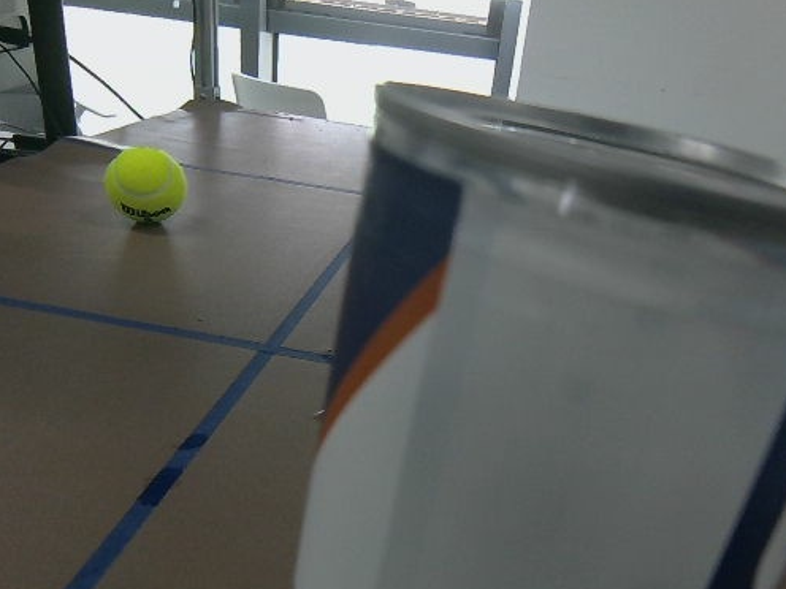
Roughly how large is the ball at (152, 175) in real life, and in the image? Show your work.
Physical span ≈ 6.7 cm
Opposite edges: (118, 210), (172, 156)
Apparent span = √((172 − 118)² + (210 − 156)²) = 76 px
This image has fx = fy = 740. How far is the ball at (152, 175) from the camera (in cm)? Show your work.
Distance from the camera = focal length × physical span ÷ apparent span = 740 × 6.7 ÷ 76 = 65.2 cm
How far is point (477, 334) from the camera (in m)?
0.116
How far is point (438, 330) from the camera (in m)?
0.118
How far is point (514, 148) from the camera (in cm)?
11.4
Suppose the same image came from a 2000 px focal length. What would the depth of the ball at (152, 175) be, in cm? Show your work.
Distance from the camera = focal length × physical span ÷ apparent span = 2000 × 6.7 ÷ 76 = 176.3 cm
